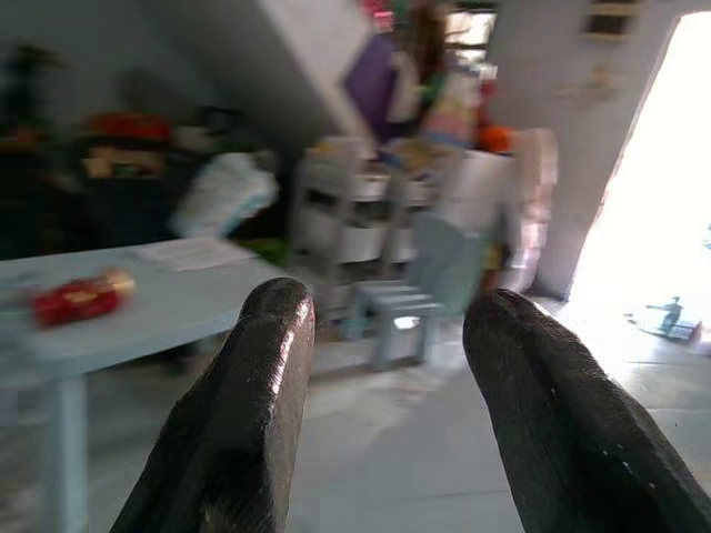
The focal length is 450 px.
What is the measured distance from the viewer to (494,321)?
0.294ft

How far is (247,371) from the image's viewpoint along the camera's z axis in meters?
0.065

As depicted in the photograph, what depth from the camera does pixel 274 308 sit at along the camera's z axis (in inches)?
3.27

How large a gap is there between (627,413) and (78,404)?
1.121 m

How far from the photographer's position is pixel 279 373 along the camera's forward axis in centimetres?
6.6

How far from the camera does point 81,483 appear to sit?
1.006m

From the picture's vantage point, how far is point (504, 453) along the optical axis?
8.0 centimetres

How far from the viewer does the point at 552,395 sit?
0.066 metres

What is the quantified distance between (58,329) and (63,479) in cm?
32.4

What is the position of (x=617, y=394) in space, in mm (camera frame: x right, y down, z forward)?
(36, 19, 64)

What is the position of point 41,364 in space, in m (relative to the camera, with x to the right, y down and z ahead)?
(-0.639, 0.203, 0.899)

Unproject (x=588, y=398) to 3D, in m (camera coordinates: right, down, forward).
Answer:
(0.032, 0.019, 0.063)

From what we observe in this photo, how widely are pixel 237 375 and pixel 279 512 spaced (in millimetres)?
20

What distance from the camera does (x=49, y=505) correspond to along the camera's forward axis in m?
0.980

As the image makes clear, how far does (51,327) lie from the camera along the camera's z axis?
0.957m
